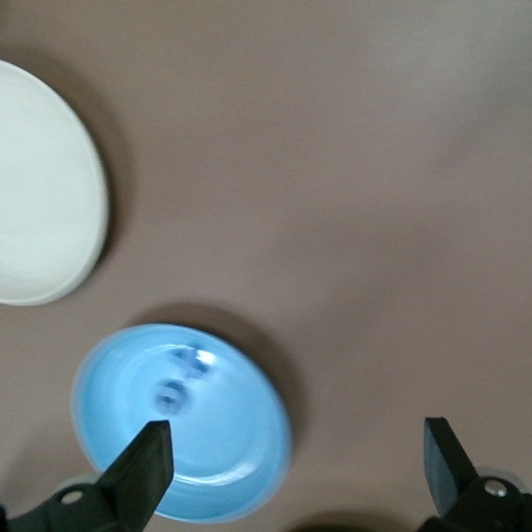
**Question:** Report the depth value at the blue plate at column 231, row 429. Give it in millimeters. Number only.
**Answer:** 377

